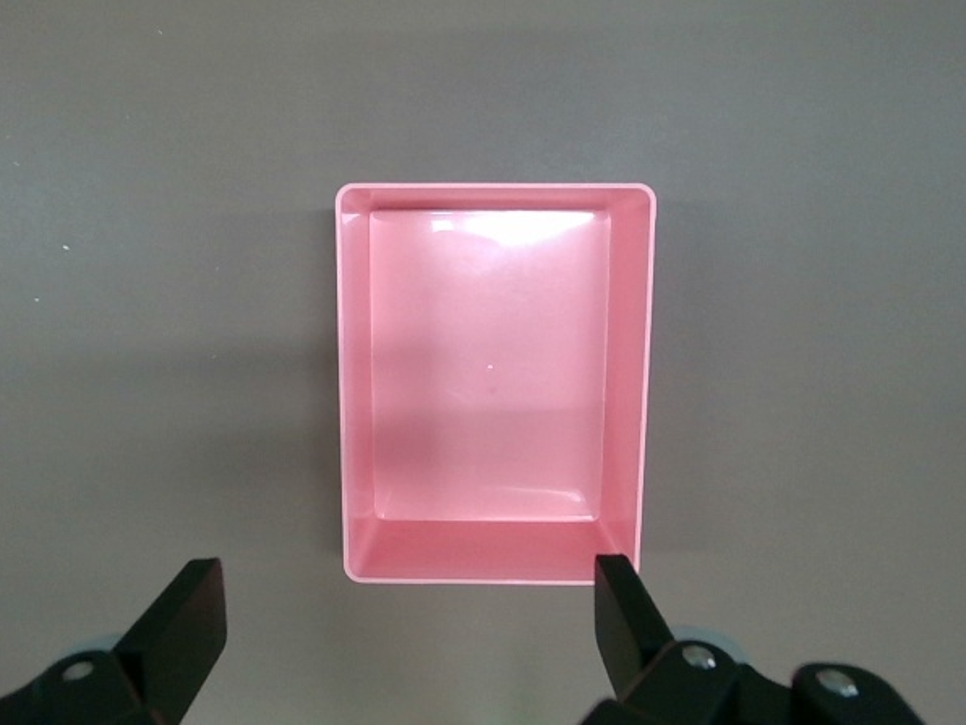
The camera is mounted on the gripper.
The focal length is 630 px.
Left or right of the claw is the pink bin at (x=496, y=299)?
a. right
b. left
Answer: a
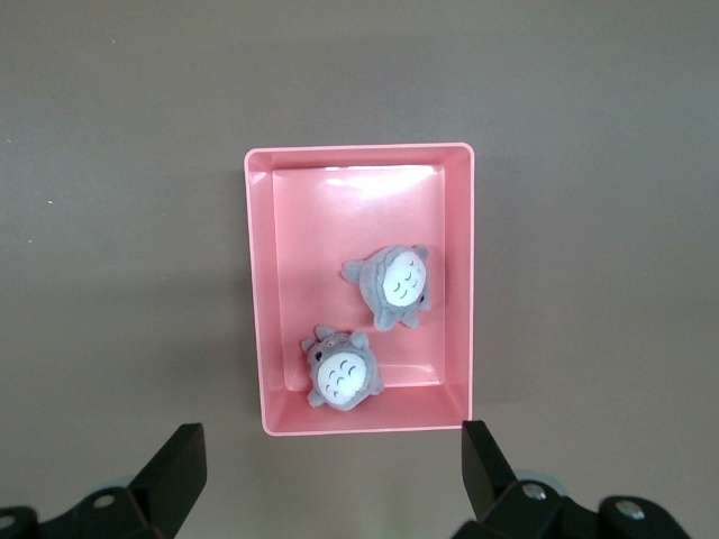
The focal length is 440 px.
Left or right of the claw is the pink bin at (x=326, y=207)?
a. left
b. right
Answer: a
